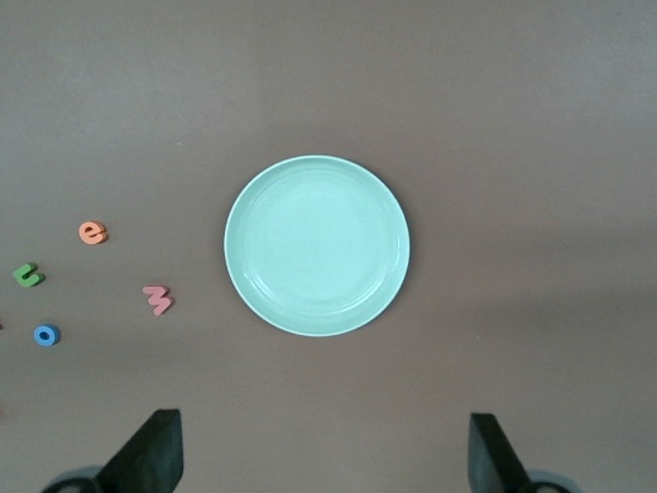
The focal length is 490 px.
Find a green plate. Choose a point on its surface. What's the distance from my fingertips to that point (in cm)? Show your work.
Where the fingertips would meet: at (329, 424), depth ≈ 16.4 cm
Green plate: at (317, 245), depth ≈ 54.5 cm
Ahead = object depth − fingertip depth = 54.5 − 16.4 = 38.1 cm
Right of the fingertips ≈ -3.8 cm
Down from the fingertips ≈ -6.0 cm
Distance = √(ahead² + right² + down²) = √(38.1² + (-3.8)² + (-6.0)²) = 38.8 cm
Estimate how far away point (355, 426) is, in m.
0.594
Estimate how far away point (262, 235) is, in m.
0.542
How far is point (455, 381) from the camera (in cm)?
57.9
